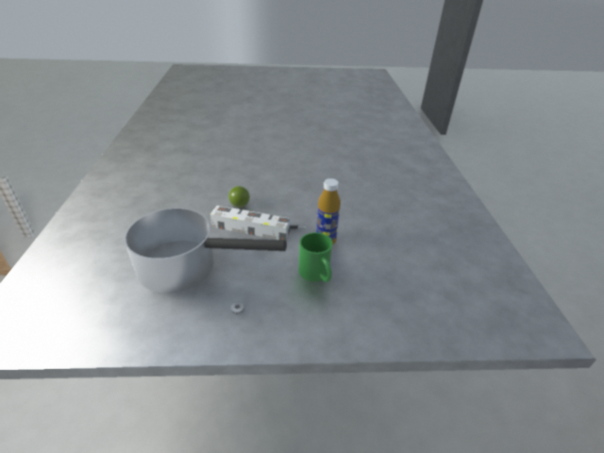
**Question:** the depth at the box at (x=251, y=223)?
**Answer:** 93.0 centimetres

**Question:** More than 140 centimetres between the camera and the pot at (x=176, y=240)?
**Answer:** Nope

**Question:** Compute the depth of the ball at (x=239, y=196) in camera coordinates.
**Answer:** 100.4 centimetres

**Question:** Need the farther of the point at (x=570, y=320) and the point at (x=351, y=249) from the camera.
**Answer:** The point at (x=570, y=320)

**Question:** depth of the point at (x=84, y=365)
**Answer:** 66.0 centimetres

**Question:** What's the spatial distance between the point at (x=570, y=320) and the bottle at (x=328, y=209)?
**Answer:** 157.8 centimetres

